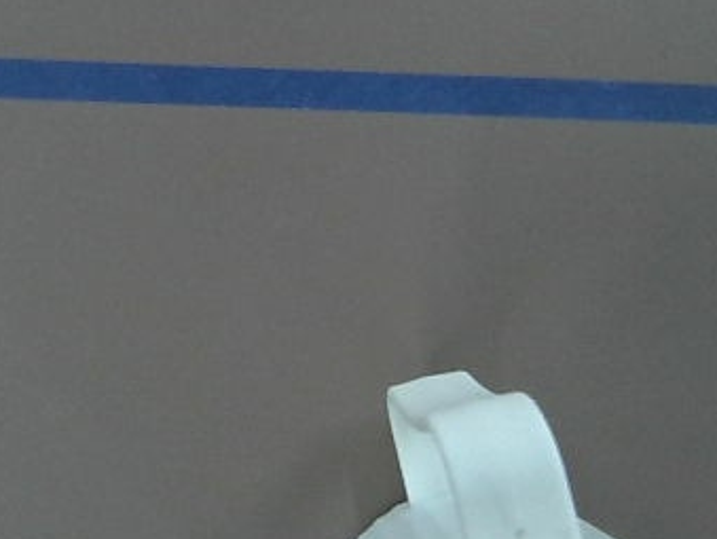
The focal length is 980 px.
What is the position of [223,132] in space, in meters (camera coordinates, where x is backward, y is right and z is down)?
(-0.241, -0.033, -0.034)

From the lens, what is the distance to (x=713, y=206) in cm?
25.3

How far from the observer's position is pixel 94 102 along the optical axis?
0.238m

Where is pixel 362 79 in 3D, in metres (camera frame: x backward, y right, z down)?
(-0.245, 0.001, -0.047)

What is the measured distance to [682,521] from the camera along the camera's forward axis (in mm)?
249

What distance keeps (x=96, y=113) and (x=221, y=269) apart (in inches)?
1.94

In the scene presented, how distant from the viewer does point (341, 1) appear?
9.64 inches

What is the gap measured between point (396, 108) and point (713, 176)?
80 millimetres

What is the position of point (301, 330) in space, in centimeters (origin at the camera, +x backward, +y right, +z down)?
(-24.1, -1.4, 1.5)

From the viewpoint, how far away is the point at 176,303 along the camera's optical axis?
0.781 ft

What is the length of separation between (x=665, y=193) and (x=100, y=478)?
0.155 meters

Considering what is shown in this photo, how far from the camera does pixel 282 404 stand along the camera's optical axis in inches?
9.45

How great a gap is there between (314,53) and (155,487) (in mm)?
113

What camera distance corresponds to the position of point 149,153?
0.239m

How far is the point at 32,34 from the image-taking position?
237 millimetres

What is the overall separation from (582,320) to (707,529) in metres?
0.060

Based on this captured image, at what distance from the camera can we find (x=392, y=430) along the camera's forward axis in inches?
9.55
